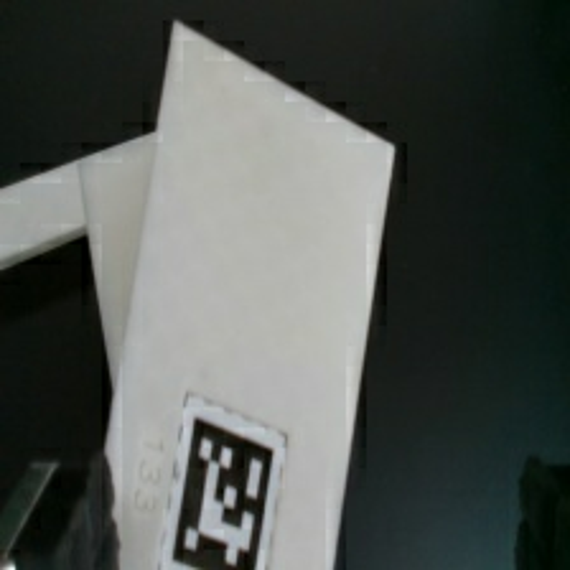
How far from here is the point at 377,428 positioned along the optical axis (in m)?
0.29

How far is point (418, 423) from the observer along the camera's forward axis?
29.4 cm

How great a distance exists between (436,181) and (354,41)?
0.08m

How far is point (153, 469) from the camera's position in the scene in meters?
0.10

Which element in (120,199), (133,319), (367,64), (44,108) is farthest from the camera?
(367,64)

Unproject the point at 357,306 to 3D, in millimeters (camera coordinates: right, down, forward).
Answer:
(18, 4, 104)

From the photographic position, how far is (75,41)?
0.24m

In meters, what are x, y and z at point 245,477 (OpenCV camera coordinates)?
(-0.011, 0.027, 0.099)

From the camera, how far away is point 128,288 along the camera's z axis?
0.12 meters

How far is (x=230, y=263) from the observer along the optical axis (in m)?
0.10

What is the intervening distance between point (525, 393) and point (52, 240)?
33.2cm

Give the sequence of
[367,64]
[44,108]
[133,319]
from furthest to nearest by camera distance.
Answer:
[367,64] > [44,108] > [133,319]

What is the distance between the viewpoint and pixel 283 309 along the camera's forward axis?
3.97 inches

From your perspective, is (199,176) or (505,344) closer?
(199,176)

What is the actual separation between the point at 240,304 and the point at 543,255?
0.30 meters

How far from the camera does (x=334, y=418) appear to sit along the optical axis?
0.10m

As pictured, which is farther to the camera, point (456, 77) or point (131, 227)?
point (456, 77)

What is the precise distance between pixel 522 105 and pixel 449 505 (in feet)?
0.59

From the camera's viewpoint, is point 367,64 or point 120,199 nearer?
point 120,199

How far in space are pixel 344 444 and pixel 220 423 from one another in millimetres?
32

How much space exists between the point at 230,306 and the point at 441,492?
0.25 metres

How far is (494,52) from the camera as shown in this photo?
0.31 meters

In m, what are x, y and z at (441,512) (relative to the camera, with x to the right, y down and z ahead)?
(0.113, 0.097, 0.298)
